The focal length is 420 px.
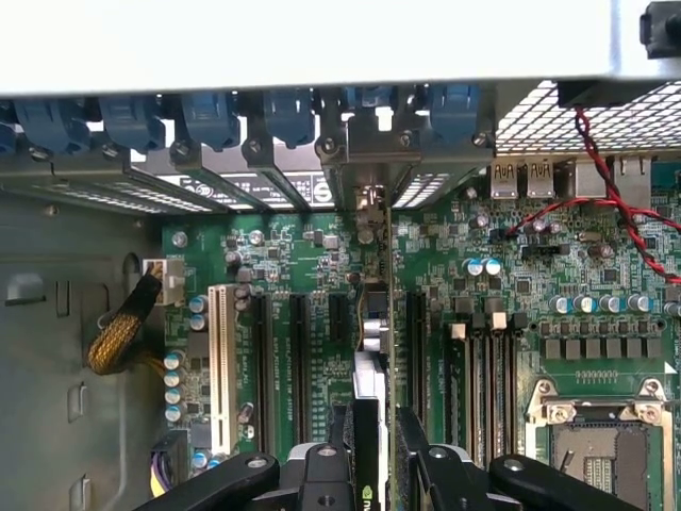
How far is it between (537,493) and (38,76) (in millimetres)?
129

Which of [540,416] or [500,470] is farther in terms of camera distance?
[540,416]

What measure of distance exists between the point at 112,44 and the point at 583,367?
24.3 centimetres

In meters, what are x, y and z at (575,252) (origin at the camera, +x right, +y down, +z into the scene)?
(0.125, -0.004, 0.221)

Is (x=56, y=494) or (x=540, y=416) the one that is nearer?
(x=56, y=494)

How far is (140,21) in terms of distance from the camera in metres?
0.072

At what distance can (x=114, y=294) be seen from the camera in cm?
19.5

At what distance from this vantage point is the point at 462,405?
22.1cm

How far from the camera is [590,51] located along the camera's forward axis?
7.1 centimetres

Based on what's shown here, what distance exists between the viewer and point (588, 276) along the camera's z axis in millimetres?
220

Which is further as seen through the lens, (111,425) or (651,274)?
(651,274)

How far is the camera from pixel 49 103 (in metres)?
0.100

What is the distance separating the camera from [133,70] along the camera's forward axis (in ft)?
0.239

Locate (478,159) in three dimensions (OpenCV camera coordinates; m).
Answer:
(0.038, -0.028, 0.114)

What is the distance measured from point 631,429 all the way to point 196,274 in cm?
24.5

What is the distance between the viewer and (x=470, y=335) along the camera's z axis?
8.36 inches

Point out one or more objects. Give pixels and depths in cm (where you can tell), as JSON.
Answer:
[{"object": "yellow braided cable", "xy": [122, 330]}, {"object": "green mobo", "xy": [309, 257], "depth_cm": 22.5}]
